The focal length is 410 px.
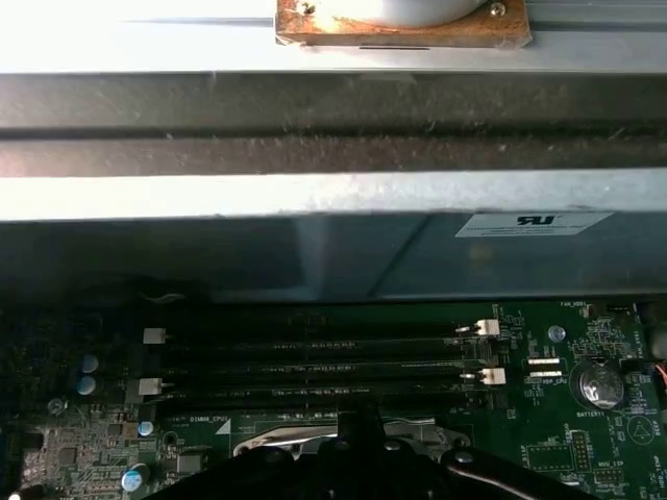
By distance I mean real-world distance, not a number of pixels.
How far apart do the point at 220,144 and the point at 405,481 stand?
0.085 metres

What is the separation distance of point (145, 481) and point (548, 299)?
198 mm

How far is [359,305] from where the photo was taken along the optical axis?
0.193m

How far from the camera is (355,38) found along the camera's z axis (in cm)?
25.0

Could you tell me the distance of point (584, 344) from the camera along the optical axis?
195 mm

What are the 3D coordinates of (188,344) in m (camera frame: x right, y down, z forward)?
(-0.066, 0.040, 0.185)

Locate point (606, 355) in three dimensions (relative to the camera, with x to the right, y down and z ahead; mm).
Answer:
(130, 48, 194)

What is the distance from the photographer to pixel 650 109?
0.170 feet

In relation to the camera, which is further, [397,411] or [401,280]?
[397,411]

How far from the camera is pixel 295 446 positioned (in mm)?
177

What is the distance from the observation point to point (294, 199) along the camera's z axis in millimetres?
49

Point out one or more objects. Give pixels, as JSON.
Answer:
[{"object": "case wall", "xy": [334, 251]}]

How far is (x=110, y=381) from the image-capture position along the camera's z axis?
18.2cm

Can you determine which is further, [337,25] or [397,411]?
[337,25]

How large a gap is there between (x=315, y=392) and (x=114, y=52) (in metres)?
0.232

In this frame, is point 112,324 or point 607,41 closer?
point 112,324

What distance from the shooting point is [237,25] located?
25.6 cm

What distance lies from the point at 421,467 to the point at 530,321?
0.402ft
